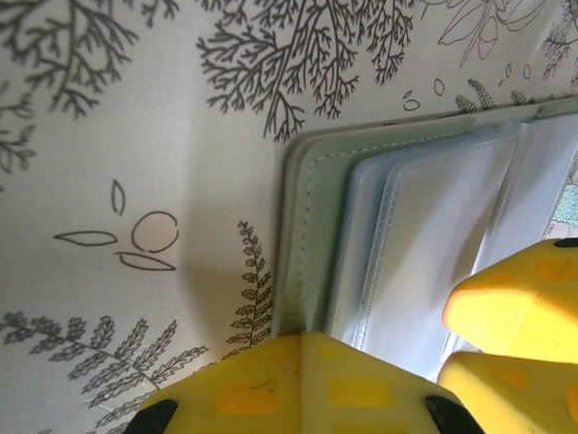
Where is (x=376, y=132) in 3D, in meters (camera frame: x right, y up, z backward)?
(0.018, 0.017, -0.082)

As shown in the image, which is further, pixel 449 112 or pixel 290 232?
pixel 449 112

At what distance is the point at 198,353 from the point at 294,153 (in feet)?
0.141

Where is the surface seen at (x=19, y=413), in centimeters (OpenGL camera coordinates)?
(-4.0, -2.9, -5.9)

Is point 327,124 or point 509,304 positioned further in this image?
point 509,304

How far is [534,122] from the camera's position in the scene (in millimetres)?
128

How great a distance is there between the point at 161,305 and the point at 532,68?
0.126 metres

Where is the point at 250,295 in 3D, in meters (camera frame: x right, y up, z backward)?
(-0.008, -0.016, -0.081)

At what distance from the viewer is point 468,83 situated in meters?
0.100

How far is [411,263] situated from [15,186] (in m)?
0.092

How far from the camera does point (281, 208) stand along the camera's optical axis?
7.6 centimetres

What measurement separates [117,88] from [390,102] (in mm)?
55

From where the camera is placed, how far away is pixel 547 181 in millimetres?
158

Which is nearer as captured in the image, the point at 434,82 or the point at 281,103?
the point at 281,103

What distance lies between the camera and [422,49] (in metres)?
0.083

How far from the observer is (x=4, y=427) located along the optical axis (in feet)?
0.192

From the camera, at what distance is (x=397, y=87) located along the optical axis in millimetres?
83

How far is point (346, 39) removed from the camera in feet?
0.225

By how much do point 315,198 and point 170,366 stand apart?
42 millimetres

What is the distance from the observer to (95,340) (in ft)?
0.204

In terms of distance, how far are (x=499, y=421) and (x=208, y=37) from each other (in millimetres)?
89
